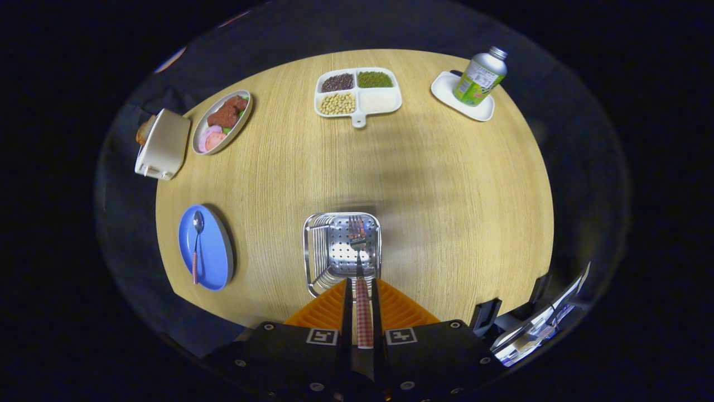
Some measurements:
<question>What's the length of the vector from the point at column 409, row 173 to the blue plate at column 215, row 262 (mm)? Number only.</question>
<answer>423</answer>
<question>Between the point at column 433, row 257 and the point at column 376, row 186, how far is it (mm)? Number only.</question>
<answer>148</answer>
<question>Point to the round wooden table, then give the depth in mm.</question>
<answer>column 446, row 195, 256 millimetres</answer>
